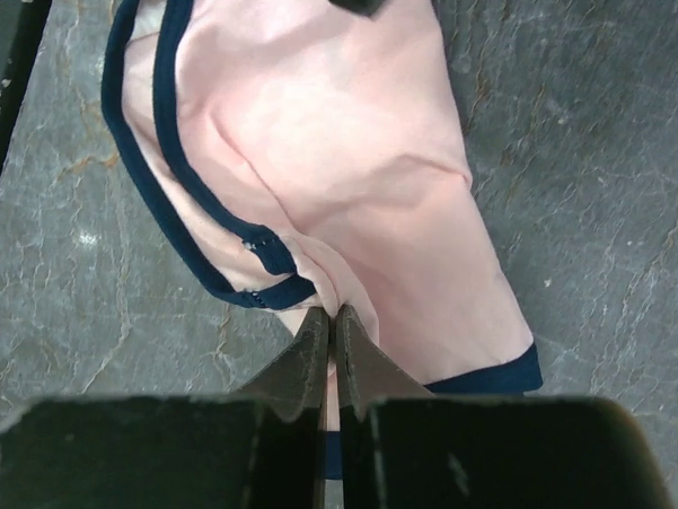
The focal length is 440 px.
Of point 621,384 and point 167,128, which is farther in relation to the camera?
point 621,384

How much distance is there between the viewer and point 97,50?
0.540 feet

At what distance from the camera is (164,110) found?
159 millimetres

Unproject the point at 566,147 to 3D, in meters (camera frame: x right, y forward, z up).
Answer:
(0.085, 0.163, 0.040)

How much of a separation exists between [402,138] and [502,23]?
2.04 inches

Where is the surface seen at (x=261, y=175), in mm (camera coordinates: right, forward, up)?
(-29, 166, 30)

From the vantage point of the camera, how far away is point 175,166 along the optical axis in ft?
0.539

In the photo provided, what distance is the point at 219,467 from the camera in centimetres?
3.1

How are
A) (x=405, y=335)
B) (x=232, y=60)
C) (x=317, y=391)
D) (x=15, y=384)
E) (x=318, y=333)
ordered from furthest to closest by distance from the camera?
(x=15, y=384), (x=405, y=335), (x=232, y=60), (x=318, y=333), (x=317, y=391)

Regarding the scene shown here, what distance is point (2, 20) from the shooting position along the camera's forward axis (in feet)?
0.535

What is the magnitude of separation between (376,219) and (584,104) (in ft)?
0.280

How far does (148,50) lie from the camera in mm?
158

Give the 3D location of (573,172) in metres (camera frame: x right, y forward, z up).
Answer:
(0.089, 0.165, 0.031)

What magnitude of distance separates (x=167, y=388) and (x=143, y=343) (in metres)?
0.026

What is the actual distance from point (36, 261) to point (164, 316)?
6.1cm

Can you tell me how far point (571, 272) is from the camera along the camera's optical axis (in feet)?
0.585

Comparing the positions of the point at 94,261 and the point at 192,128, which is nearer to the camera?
the point at 192,128

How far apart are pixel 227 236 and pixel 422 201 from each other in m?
0.072

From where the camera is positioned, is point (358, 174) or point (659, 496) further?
point (358, 174)

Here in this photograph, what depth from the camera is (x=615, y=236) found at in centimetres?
17.2

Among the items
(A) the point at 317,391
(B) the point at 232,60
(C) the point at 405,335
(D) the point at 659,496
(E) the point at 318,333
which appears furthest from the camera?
(C) the point at 405,335

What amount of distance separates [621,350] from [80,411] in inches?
8.32

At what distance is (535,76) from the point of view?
0.156 metres
